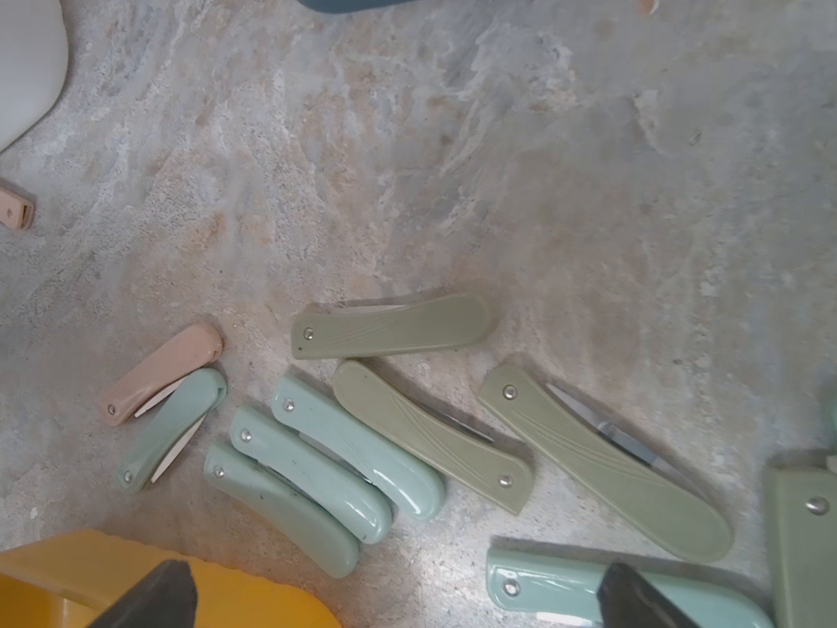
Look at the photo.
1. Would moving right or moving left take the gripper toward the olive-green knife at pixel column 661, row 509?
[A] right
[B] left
[A] right
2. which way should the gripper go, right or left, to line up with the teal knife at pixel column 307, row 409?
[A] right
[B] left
[B] left
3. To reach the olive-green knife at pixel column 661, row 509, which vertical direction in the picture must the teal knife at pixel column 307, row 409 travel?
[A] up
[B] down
[B] down
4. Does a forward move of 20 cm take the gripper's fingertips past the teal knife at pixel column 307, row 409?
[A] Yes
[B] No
[A] Yes
